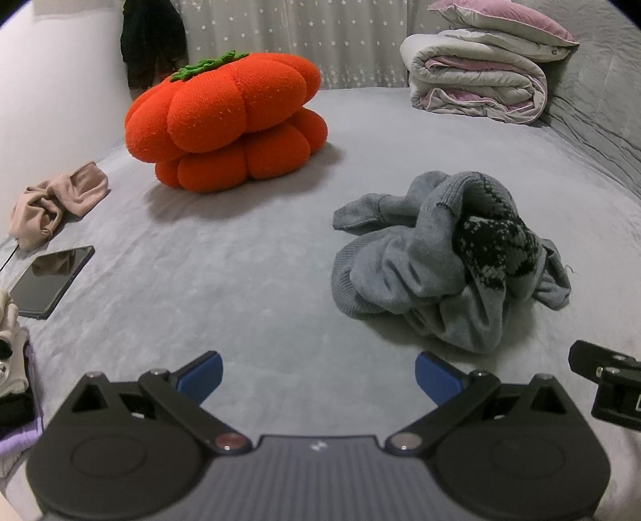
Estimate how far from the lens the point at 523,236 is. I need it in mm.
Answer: 170mm
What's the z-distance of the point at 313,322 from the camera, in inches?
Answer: 10.7in
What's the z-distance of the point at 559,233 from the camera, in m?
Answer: 0.325m
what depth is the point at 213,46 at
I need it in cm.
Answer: 171.7cm
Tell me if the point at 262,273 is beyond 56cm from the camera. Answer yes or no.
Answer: no
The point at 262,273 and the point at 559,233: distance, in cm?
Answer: 42.0cm
